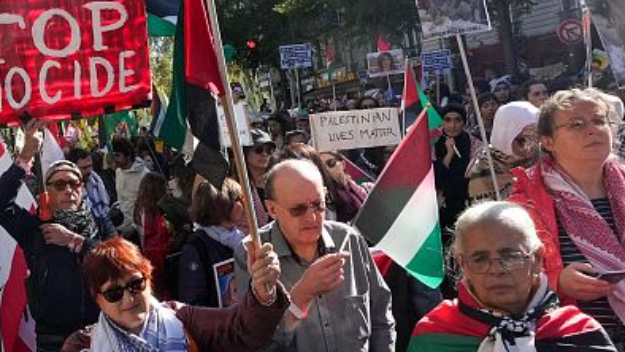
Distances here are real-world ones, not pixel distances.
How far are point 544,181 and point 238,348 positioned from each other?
119 centimetres

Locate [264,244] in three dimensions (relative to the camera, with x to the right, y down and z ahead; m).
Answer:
(-0.15, 0.21, 3.57)

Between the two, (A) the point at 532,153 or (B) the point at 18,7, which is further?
(A) the point at 532,153

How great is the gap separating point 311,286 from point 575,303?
95 centimetres

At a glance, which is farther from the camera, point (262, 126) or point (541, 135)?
point (262, 126)

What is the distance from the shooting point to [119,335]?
3.59 m

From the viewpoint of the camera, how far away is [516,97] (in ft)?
71.4

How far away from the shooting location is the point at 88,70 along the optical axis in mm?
4022

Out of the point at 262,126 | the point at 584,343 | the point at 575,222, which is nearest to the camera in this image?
the point at 584,343

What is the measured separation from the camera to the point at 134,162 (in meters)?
12.8

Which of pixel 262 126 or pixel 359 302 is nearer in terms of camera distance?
pixel 359 302

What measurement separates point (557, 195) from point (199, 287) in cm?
188

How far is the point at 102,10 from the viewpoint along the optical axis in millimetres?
4022

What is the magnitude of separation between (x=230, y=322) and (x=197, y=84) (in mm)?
1290

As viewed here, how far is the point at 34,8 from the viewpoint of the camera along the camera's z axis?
397cm

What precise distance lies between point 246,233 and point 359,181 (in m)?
3.42

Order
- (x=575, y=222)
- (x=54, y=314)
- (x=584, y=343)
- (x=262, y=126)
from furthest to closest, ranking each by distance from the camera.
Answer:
1. (x=262, y=126)
2. (x=54, y=314)
3. (x=575, y=222)
4. (x=584, y=343)

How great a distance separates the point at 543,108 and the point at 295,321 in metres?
1.17

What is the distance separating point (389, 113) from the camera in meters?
7.79

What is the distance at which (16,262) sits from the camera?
23.4ft

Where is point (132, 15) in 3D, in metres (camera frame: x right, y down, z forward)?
(-0.64, -0.57, 4.04)

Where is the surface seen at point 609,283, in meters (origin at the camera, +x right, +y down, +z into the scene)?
(0.94, 0.34, 3.75)

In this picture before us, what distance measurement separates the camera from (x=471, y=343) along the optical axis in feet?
10.2
